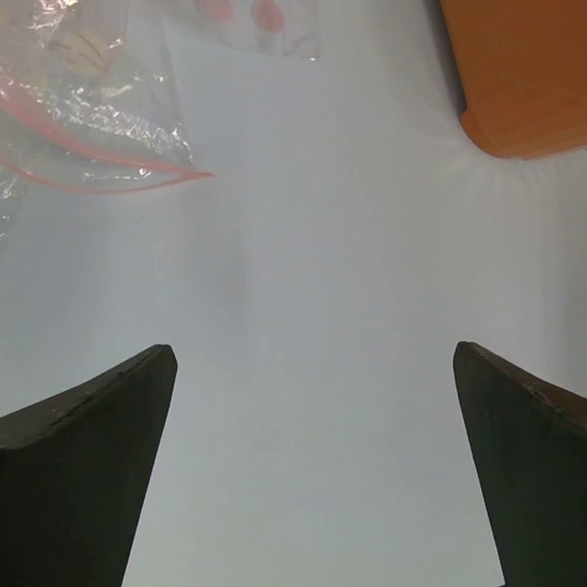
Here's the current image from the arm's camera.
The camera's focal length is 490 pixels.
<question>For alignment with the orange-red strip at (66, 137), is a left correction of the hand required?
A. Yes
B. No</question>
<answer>A.</answer>
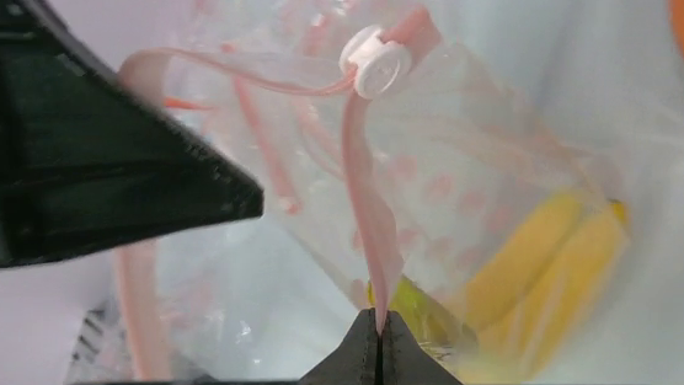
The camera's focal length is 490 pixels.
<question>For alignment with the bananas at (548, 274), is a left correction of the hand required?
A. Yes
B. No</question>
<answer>B.</answer>
